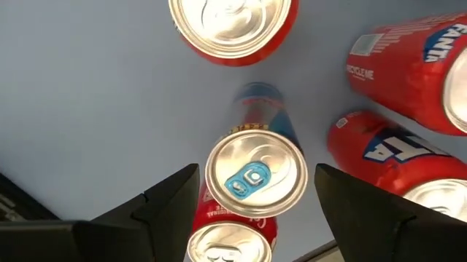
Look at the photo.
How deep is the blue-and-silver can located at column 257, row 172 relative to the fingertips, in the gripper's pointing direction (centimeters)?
0.9 centimeters.

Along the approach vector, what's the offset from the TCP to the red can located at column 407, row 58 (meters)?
0.047 meters.

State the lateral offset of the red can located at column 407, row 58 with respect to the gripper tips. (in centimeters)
Right by 9.0 centimeters.

